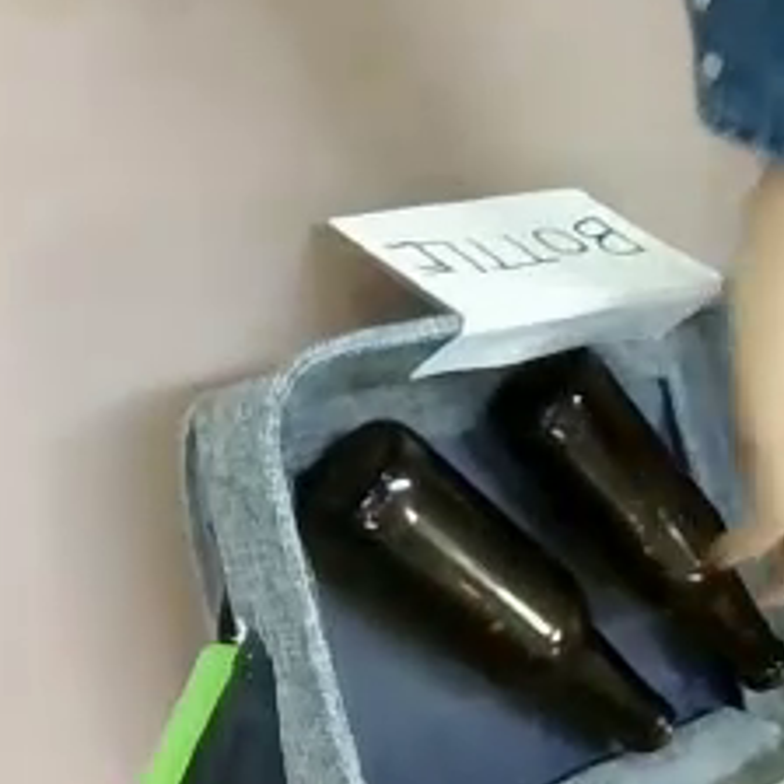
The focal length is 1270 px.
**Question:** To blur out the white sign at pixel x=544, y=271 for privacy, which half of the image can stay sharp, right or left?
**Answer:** left

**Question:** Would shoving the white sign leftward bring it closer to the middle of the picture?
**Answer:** yes

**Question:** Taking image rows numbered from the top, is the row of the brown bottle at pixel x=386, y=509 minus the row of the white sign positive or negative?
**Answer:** positive

